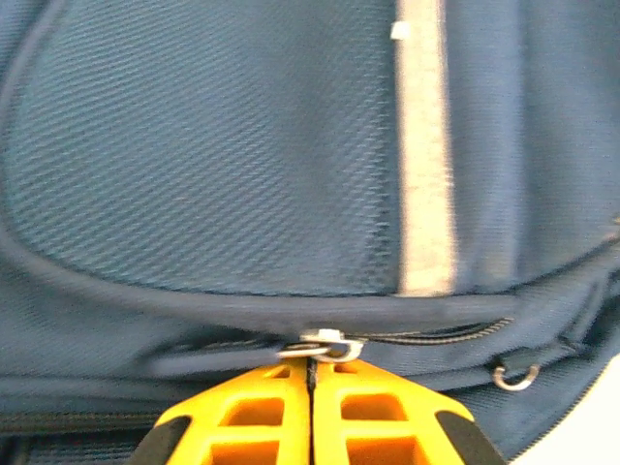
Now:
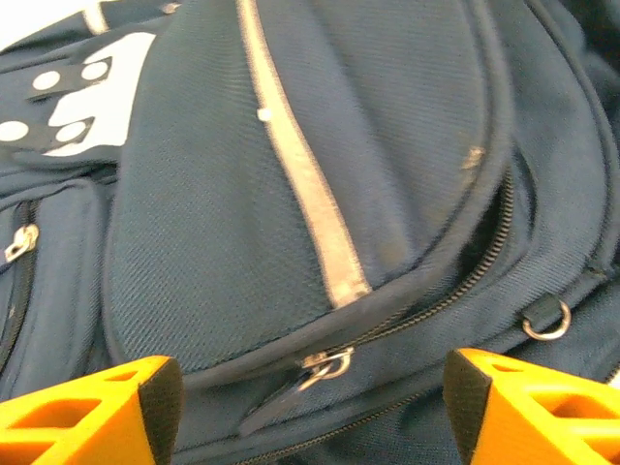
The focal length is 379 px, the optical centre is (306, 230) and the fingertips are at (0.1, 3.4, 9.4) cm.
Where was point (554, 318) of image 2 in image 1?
[520, 372]
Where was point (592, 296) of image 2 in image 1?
[559, 364]
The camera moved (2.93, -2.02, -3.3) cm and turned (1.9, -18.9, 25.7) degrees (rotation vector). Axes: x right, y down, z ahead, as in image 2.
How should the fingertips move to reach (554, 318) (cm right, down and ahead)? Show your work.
Same point in image 1: (520, 372)
Lens distortion: small
With the camera's turn undone = (520, 372) rotated by (-1.9, 18.9, -25.7) degrees = (800, 258)
Disparity in x = 800 - 554 = 246 px
Pixels from centre = 800 - 306 = 494 px
Depth = (focal length × move right - pixels from centre × move ahead) / disparity = (379 × 2.93 - 494 × (-3.3)) / 246 = (1110.47 - (-1630.2)) / 246 = 2740.67 / 246 = 11.1 cm
Right of the camera = (x - centre x) × depth / focal length = (554 - 306) × 11.1 / 379 = 7.3 cm
Down from the camera = (y - centre y) × depth / focal length = (318 - 230) × 11.1 / 379 = 2.6 cm
From the fingertips = (right, down, depth) - fingertips = (7.3, 2.6, 11.1) - (0.1, 3.4, 9.4) = (7.2, -0.8, 1.7) cm
If I closed now, would that point be between the fingertips? no
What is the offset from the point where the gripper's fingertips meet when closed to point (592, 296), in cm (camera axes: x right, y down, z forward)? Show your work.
Same point in image 1: (559, 364)
Lens distortion: small
With the camera's turn undone = (559, 364) rotated by (-1.9, 18.9, -25.7) degrees = (862, 225)
Disparity in x = 862 - 592 = 270 px
Pixels from centre = 862 - 306 = 556 px
Depth = (focal length × move right - pixels from centre × move ahead) / disparity = (379 × 2.93 - 556 × (-3.3)) / 270 = (1110.47 - (-1834.8)) / 270 = 2945.27 / 270 = 10.9 cm
Right of the camera ≈ 8.4 cm
Down from the camera ≈ 2.0 cm
From the fingertips = (right, down, depth) - fingertips = (8.4, 2.0, 10.9) - (0.1, 3.4, 9.4) = (8.3, -1.4, 1.5) cm
If I closed now, would that point be between the fingertips? no
